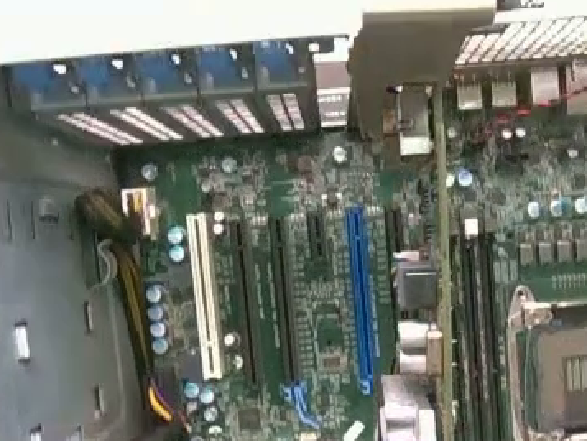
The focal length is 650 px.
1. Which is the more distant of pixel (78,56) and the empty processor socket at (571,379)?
the empty processor socket at (571,379)
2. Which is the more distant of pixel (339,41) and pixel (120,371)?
pixel (120,371)
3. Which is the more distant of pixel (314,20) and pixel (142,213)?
pixel (142,213)
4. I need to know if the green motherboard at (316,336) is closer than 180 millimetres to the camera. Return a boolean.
false
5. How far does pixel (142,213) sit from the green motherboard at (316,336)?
110 millimetres
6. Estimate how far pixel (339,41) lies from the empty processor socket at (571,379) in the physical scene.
225 millimetres
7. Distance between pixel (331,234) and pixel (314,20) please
163 millimetres
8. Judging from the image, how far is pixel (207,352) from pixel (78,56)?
178 millimetres
